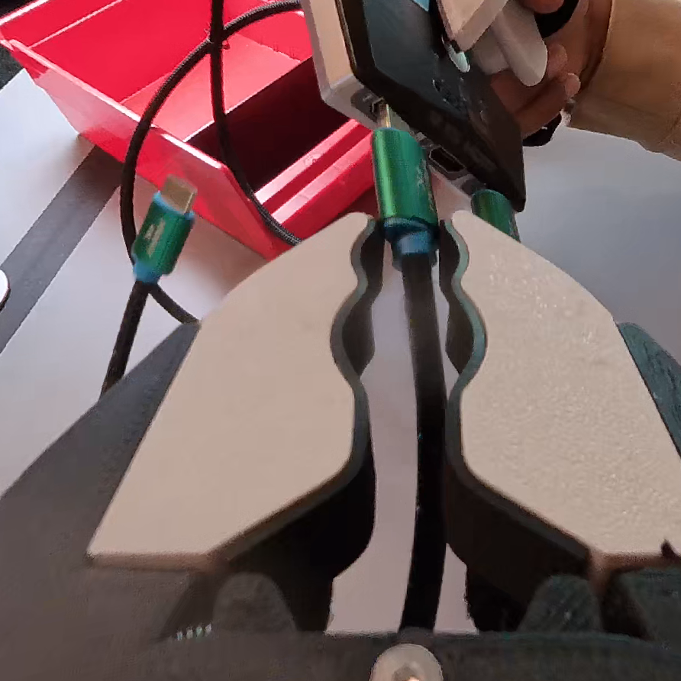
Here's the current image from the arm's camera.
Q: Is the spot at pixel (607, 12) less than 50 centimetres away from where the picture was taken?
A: Yes.
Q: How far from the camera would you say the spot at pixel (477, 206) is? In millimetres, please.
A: 177 millimetres.
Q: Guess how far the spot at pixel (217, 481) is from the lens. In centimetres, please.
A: 7.5 centimetres.
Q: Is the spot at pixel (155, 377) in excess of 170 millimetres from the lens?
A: No.
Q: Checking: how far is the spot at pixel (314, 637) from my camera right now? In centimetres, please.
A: 5.8 centimetres.
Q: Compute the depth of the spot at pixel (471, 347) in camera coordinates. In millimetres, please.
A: 93 millimetres.
